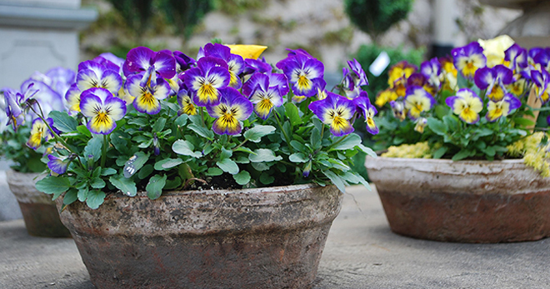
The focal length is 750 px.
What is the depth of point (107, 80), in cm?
84.9
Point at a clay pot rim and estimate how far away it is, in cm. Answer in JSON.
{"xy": [222, 191], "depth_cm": 82.3}
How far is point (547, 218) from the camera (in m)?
1.093
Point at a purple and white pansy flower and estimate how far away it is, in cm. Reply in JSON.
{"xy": [150, 61], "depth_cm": 83.8}
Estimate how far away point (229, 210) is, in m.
0.819
